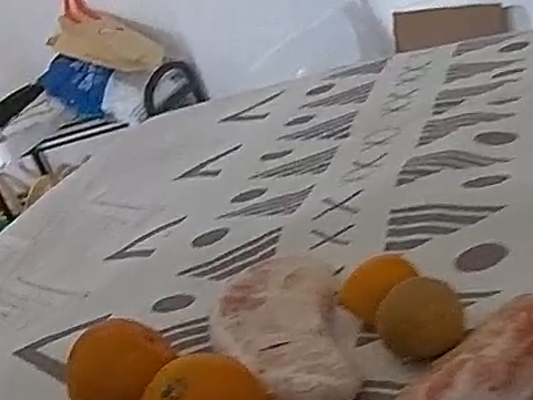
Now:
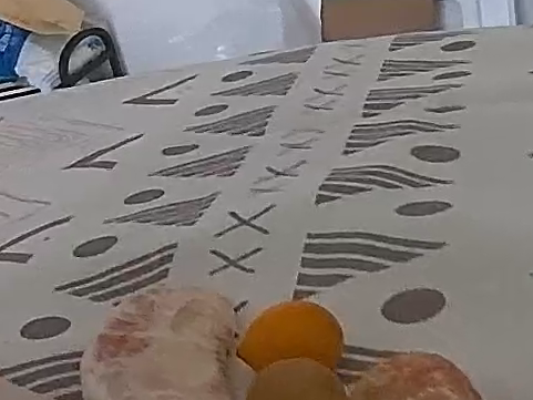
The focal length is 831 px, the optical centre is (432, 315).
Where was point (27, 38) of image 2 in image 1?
[110, 76]
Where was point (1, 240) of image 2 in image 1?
[124, 242]
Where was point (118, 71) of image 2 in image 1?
[202, 98]
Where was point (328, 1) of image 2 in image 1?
[400, 17]
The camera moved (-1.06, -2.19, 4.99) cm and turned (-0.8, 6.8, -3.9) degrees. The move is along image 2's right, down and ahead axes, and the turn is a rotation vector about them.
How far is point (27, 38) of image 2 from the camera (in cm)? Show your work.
Same point in image 1: (110, 76)
Lens distortion: too large to triangulate
Estimated depth ≈ 158.0 cm
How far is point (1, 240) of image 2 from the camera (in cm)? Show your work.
Same point in image 1: (124, 242)
Lens distortion: too large to triangulate
Estimated depth ≈ 32.7 cm
